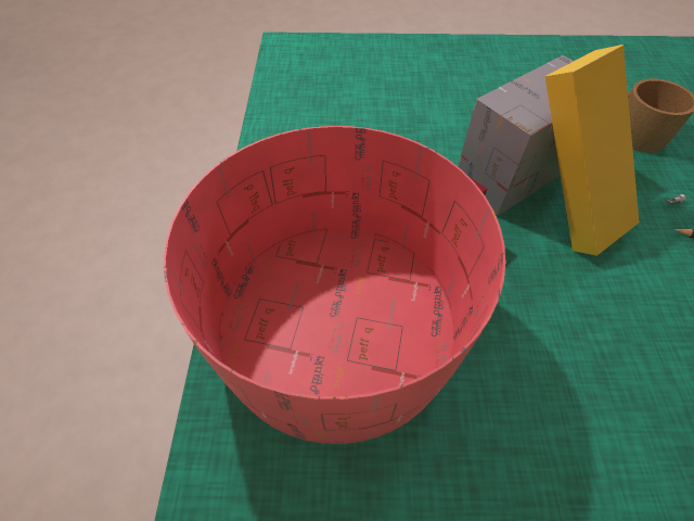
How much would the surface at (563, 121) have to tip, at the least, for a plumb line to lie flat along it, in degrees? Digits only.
0
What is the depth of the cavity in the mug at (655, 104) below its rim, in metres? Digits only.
0.05
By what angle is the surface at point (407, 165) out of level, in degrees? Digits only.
88
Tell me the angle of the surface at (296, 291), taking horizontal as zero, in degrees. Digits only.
0
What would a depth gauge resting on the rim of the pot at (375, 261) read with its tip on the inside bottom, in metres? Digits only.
0.13
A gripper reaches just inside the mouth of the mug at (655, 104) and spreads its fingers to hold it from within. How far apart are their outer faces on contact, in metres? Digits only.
0.06
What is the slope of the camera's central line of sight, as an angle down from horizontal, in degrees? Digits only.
55
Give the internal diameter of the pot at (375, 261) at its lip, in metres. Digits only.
0.23
